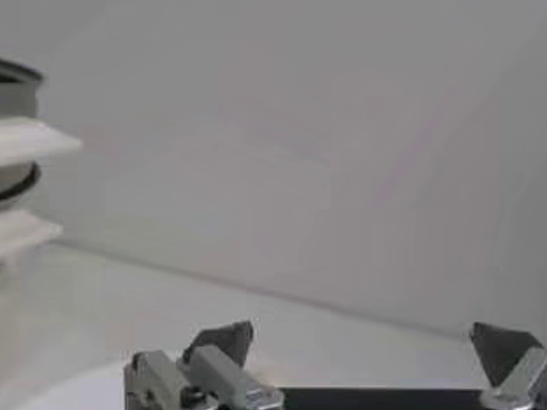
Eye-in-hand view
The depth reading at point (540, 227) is 58.6cm.
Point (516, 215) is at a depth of 59.0cm.
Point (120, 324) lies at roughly 55.2cm from the camera.
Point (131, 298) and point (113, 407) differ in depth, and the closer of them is point (113, 407).
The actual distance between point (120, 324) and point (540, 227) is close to 43.5cm.
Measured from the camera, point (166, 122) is 65.8cm away.
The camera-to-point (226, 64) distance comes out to 63.0cm.
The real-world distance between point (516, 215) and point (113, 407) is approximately 42.8cm.
